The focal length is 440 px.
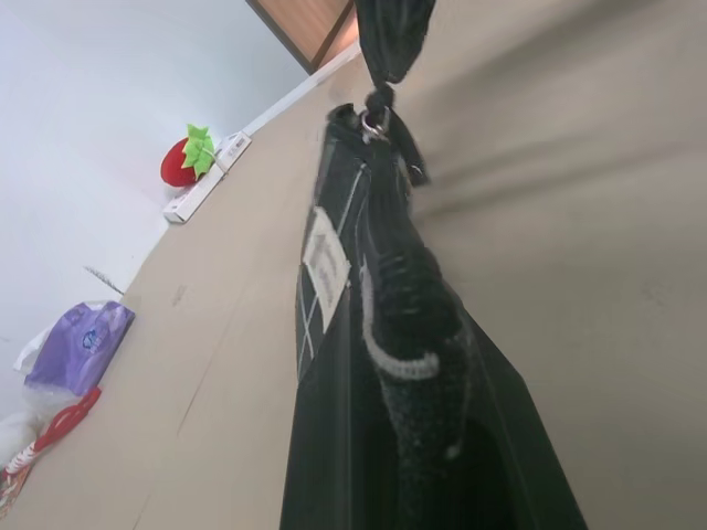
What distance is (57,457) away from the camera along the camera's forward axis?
400 mm

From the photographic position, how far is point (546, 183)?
196mm

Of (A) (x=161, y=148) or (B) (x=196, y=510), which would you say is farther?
(A) (x=161, y=148)

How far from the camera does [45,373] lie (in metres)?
0.45

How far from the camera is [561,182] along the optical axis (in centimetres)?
18.9

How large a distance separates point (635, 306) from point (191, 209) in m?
0.65

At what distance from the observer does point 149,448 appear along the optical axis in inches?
11.46

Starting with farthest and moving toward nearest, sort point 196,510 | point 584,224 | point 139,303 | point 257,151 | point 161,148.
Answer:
1. point 161,148
2. point 257,151
3. point 139,303
4. point 196,510
5. point 584,224

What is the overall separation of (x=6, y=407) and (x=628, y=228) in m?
0.64

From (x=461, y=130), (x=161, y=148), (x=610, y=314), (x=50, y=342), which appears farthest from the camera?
(x=161, y=148)

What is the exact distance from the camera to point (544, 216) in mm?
184

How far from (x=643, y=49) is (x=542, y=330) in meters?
0.16

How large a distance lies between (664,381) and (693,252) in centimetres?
4.4

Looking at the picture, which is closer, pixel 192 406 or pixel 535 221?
pixel 535 221

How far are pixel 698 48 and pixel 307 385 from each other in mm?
225

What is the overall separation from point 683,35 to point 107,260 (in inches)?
27.27

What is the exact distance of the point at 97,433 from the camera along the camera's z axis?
37.3cm

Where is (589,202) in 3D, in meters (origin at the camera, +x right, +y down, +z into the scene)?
(0.095, -0.026, 0.172)

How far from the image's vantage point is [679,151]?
0.16 m

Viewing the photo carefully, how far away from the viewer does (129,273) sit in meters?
0.67

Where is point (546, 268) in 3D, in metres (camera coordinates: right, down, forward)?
(0.075, 0.001, 0.166)

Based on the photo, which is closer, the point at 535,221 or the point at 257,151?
the point at 535,221

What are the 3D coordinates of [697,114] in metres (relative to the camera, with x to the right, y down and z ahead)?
(0.132, -0.059, 0.164)
